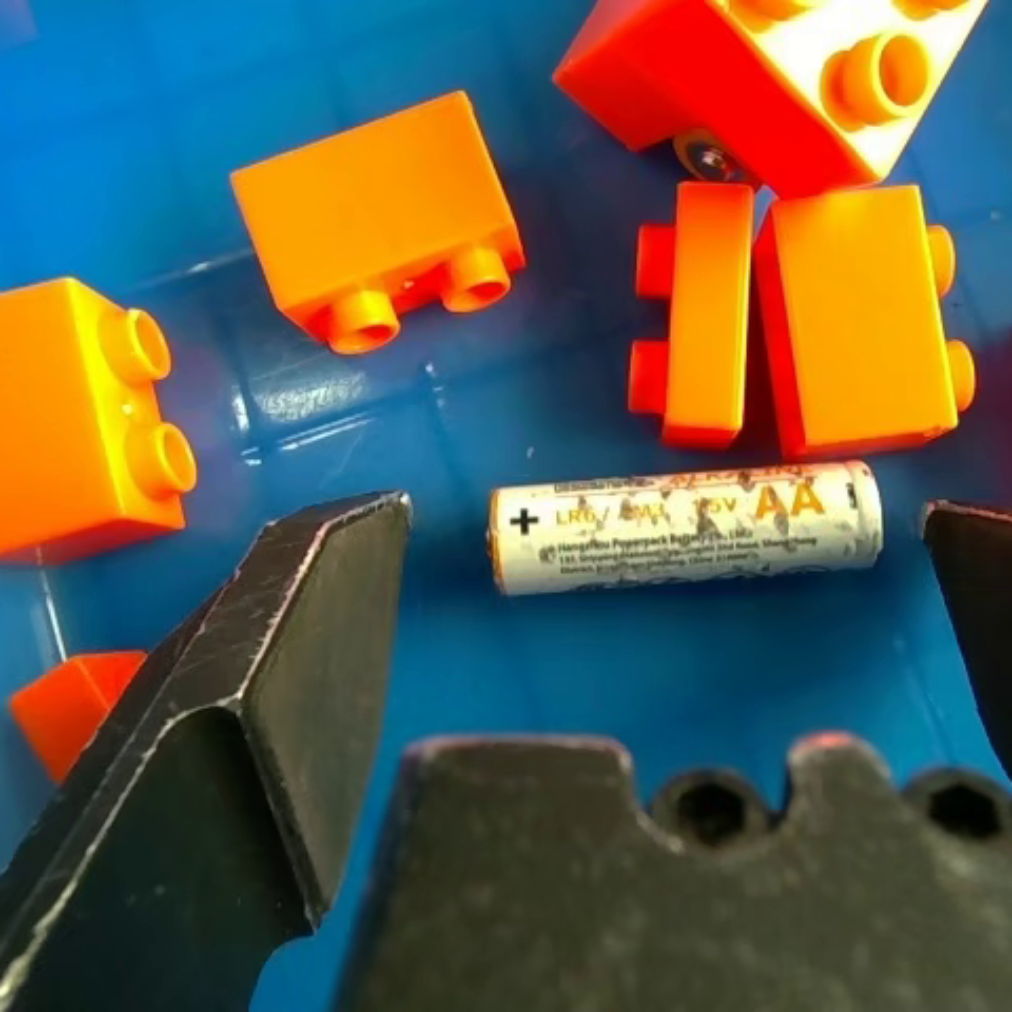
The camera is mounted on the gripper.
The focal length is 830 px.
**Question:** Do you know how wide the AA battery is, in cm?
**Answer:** about 1.3 cm

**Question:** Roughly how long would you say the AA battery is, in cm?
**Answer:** about 4.8 cm

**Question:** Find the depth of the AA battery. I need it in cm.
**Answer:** about 10.1 cm

